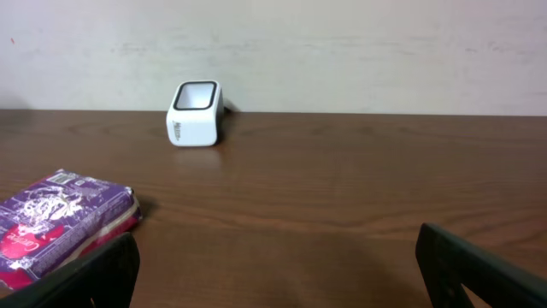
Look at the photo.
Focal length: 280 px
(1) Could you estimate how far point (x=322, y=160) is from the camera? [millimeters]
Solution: 446 millimeters
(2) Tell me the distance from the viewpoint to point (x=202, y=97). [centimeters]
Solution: 50.6 centimeters
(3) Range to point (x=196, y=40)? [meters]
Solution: 0.562 meters
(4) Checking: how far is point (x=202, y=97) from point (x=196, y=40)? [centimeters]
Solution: 14.2 centimeters
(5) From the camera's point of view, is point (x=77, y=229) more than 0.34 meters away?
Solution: No
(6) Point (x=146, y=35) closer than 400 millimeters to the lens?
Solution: No
